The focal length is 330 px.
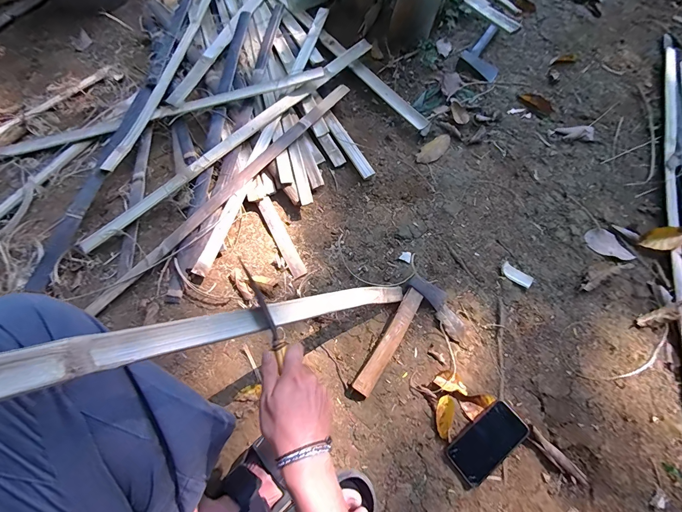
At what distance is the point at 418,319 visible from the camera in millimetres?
700

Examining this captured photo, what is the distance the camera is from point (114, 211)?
2.601ft

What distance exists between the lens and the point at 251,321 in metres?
0.420

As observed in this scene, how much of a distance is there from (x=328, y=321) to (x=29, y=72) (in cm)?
118.8

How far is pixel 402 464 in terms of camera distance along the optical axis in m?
0.591

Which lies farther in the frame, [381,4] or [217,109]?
[381,4]

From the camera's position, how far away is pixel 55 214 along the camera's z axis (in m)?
0.785

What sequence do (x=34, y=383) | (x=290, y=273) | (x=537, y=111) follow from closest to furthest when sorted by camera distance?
(x=34, y=383), (x=290, y=273), (x=537, y=111)

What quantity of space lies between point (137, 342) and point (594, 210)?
0.998 meters

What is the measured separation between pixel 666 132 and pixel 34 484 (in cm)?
146.0

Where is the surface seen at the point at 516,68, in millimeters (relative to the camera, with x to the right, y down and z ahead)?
(538, -573, 1005)

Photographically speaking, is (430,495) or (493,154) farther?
(493,154)

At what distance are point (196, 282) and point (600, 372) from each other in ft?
2.825

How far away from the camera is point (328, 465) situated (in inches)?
14.03

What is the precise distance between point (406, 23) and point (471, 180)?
51.6cm

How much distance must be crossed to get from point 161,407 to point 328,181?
0.589 meters

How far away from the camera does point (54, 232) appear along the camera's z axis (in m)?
0.731

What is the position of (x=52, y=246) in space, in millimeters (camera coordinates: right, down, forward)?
(-616, -21, 701)

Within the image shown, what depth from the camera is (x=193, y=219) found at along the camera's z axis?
2.444 ft

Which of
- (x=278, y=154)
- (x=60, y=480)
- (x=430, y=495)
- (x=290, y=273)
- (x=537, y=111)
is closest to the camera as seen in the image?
(x=60, y=480)

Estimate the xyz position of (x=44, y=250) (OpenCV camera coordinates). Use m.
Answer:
(-0.642, -0.013, 0.711)

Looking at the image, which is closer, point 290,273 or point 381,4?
point 290,273

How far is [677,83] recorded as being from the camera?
986mm
